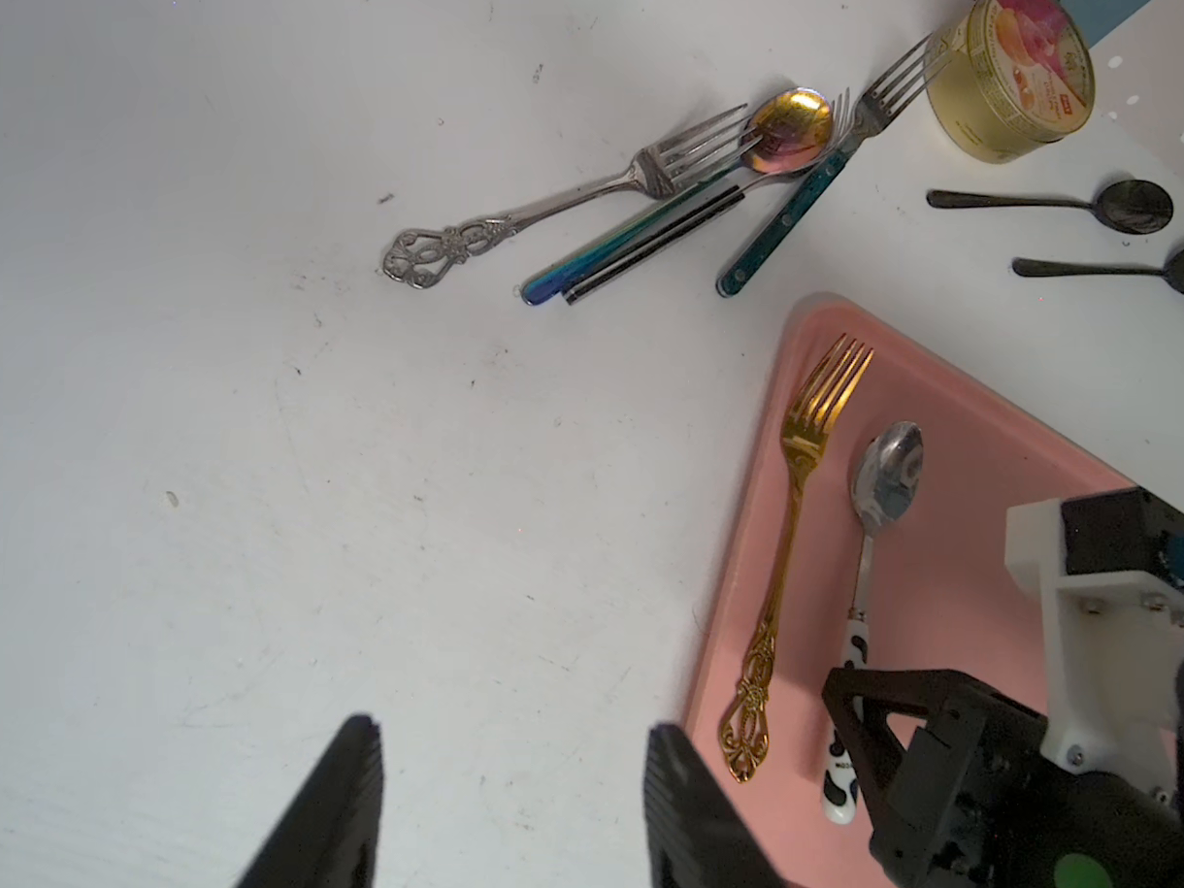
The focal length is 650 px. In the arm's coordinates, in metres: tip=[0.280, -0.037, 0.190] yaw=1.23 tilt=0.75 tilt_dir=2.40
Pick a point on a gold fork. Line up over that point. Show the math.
Gold fork: at (832, 383)
Where the gripper would land: (368, 606)
Gap right in the image ≈ 0.235 m
Gap up in the image ≈ 0.096 m
Image right, in the arm's axes = (cos(yaw), sin(yaw)) = (cos(1.23), sin(1.23)) = (0.334, 0.942)
Image up, in the arm's axes = (-sin(yaw), cos(yaw)) = (-0.942, 0.334)
Move = gap right · image right + gap up · image up = 0.235 · (0.334, 0.942) + 0.096 · (-0.942, 0.334) = (-0.012, 0.253) m
New position = tip + move = (0.280, -0.037) + (-0.012, 0.253) = (0.268, 0.216) m
Distance to move = √((-0.012)² + 0.253²) = 0.253 m
Lined up before moving (within 0.02 m)? 0.253 ≥ 0.02, so no
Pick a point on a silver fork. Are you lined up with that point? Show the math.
Silver fork: at (696, 153)
Where the gripper would land: (368, 606)
Gap right in the image ≈ 0.166 m
Gap up in the image ≈ 0.214 m
Image right, in the arm's axes = (cos(yaw), sin(yaw)) = (cos(1.23), sin(1.23)) = (0.334, 0.942)
Image up, in the arm's axes = (-sin(yaw), cos(yaw)) = (-0.942, 0.334)
Move = gap right · image right + gap up · image up = 0.166 · (0.334, 0.942) + 0.214 · (-0.942, 0.334) = (-0.146, 0.228) m
New position = tip + move = (0.280, -0.037) + (-0.146, 0.228) = (0.134, 0.191) m
Distance to move = √((-0.146)² + 0.228²) = 0.271 m
Lined up (within 0.02 m)? 0.271 ≥ 0.02, so no
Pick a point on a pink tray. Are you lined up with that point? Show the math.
Pink tray: at (987, 444)
Where the gripper would land: (368, 606)
Gap right in the image ≈ 0.353 m
Gap up in the image ≈ 0.070 m
Image right, in the arm's axes = (cos(yaw), sin(yaw)) = (cos(1.23), sin(1.23)) = (0.334, 0.942)
Image up, in the arm's axes = (-sin(yaw), cos(yaw)) = (-0.942, 0.334)
Move = gap right · image right + gap up · image up = 0.353 · (0.334, 0.942) + 0.070 · (-0.942, 0.334) = (0.052, 0.356) m
New position = tip + move = (0.280, -0.037) + (0.052, 0.356) = (0.332, 0.319) m
Distance to move = √(0.052² + 0.356²) = 0.360 m
Lined up (within 0.02 m)? 0.360 ≥ 0.02, so no
